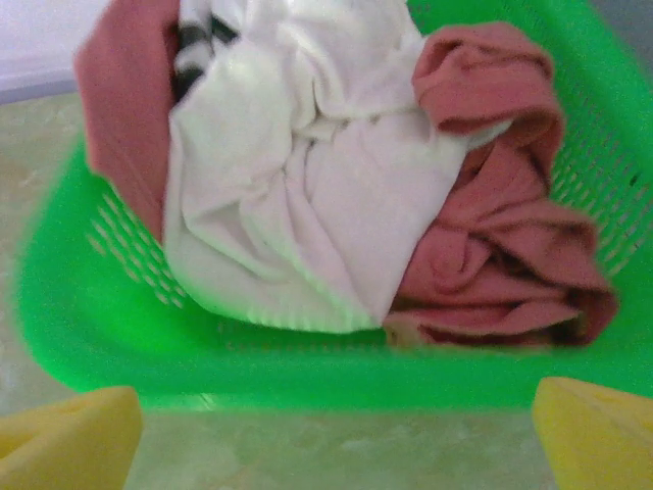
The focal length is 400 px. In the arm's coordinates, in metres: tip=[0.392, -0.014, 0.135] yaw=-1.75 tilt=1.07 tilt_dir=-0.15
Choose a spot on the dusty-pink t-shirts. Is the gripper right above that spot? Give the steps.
Dusty-pink t-shirts: at (490, 235)
Going straight down, the gripper lands at: (349, 468)
Error right in the picture ≈ 0.074 m
Error up in the picture ≈ 0.093 m
Picture right, in the arm's axes = (cos(yaw), sin(yaw)) = (cos(-1.75), sin(-1.75)) = (-0.178, -0.984)
Picture up, in the arm's axes = (-sin(yaw), cos(yaw)) = (0.984, -0.178)
Move = error right × picture right + error up × picture up = 0.074 × (-0.178, -0.984) + 0.093 × (0.984, -0.178) = (0.078, -0.089) m
Goal = tip + move = (0.392, -0.014) + (0.078, -0.089) = (0.470, -0.103) m
Length of the move = √(0.078² + (-0.089)²) = 0.118 m
Lined up (within 0.02 m)? 0.118 ≥ 0.02, so no
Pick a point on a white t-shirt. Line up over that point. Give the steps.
White t-shirt: at (306, 204)
Going straight down, the gripper lands at: (349, 468)
Error right in the picture ≈ -0.017 m
Error up in the picture ≈ 0.121 m
Picture right, in the arm's axes = (cos(yaw), sin(yaw)) = (cos(-1.75), sin(-1.75)) = (-0.178, -0.984)
Picture up, in the arm's axes = (-sin(yaw), cos(yaw)) = (0.984, -0.178)
Move = error right × picture right + error up × picture up = -0.017 × (-0.178, -0.984) + 0.121 × (0.984, -0.178) = (0.122, -0.005) m
Goal = tip + move = (0.392, -0.014) + (0.122, -0.005) = (0.514, -0.019) m
Length of the move = √(0.122² + (-0.005)²) = 0.122 m
Lined up to begin with (within 0.02 m)? 0.122 ≥ 0.02, so no
